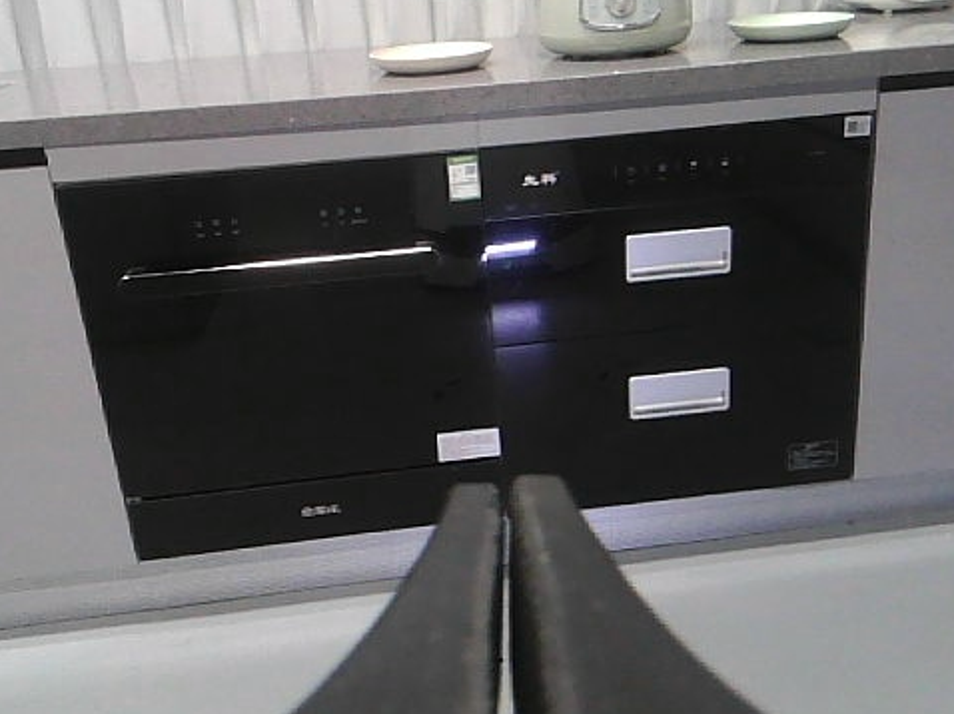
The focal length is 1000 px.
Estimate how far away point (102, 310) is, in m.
1.504
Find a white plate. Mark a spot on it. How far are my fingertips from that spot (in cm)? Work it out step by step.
Where the fingertips would meet: pixel (503, 551), depth ≈ 12.0 cm
White plate: pixel (430, 56), depth ≈ 158.6 cm
Forward = object depth − fingertip depth = 158.6 − 12.0 = 146.6 cm
Right of the fingertips ≈ -11.4 cm
Down from the fingertips ≈ -41.9 cm
Total distance = √(forward² + right² + down²) = √(146.6² + (-11.4)² + (-41.9)²) = 152.9 cm
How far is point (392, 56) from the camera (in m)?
1.562
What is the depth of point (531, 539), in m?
0.101
